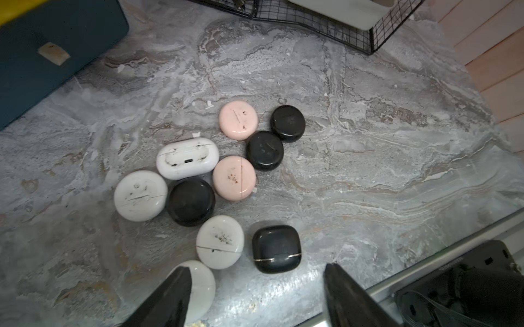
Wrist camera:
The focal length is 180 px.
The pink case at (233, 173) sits 203 mm from the camera.
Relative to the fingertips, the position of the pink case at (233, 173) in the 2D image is higher.
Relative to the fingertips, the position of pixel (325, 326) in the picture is lower.
